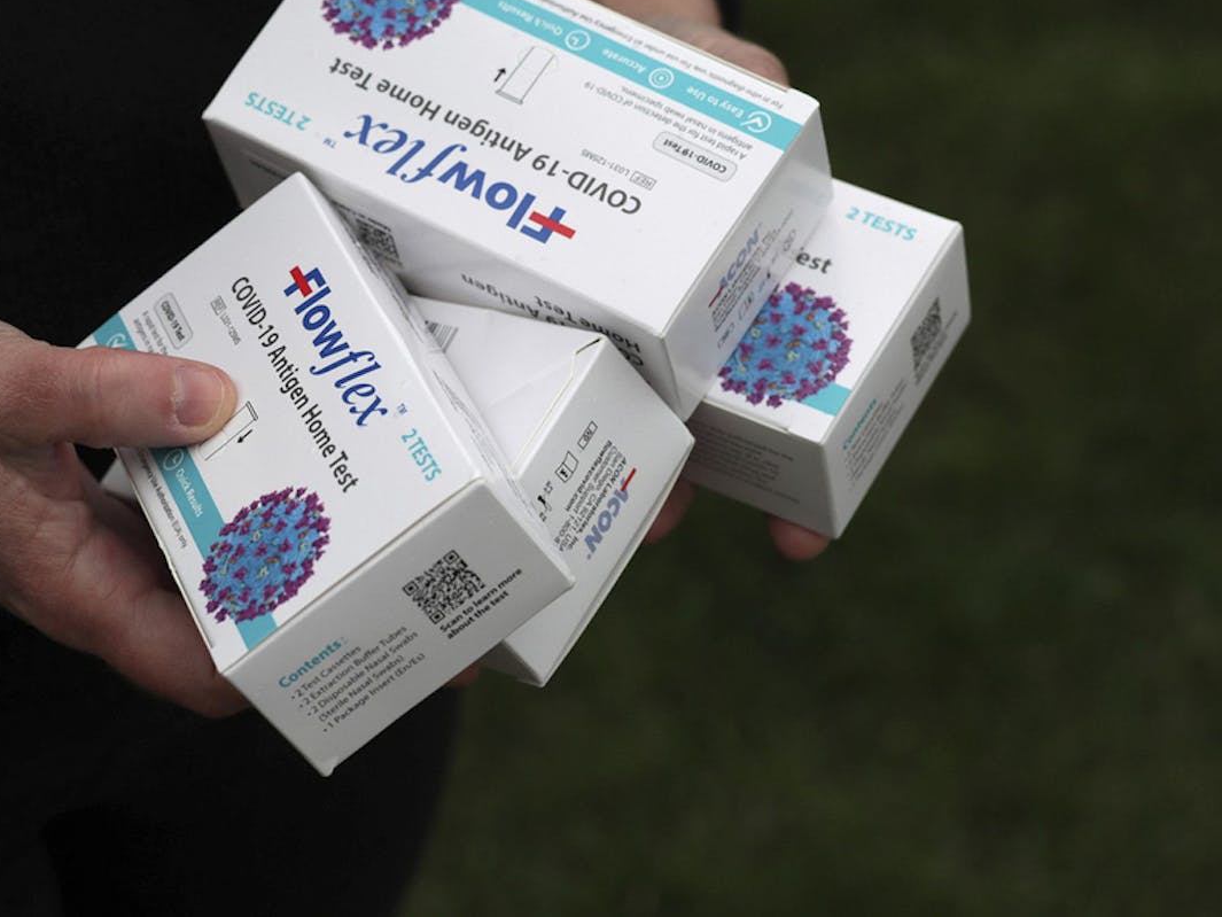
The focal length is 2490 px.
<question>The length of the flowflex box at x=528, y=145 is what, in centimetres? Answer in JSON.</question>
<answer>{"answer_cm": 13.2}</answer>
